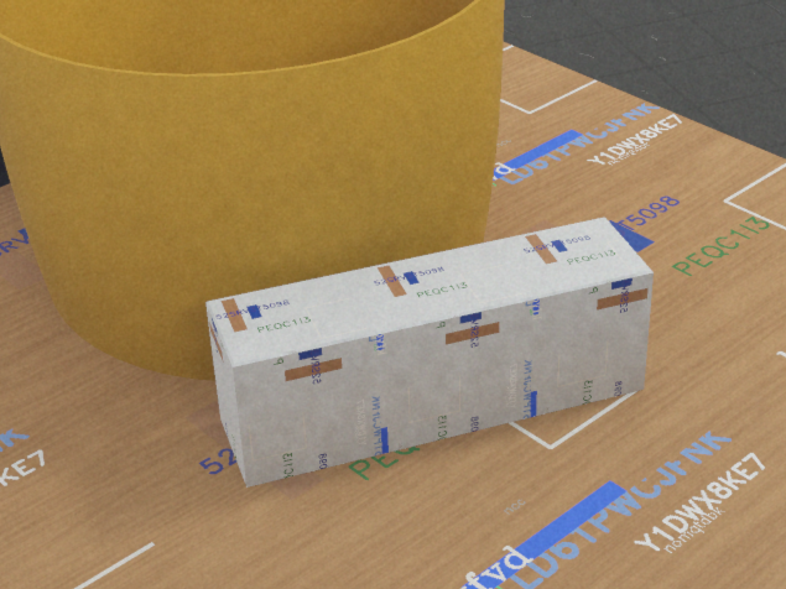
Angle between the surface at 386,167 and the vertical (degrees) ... 2
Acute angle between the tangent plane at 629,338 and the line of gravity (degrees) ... 0
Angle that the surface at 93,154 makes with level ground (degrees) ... 89
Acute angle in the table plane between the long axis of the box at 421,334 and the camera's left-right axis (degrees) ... 19
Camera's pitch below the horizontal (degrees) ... 35
